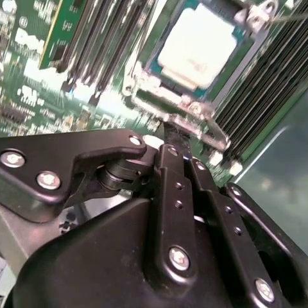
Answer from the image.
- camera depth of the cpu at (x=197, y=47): 17 cm
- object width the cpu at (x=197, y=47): 4 cm
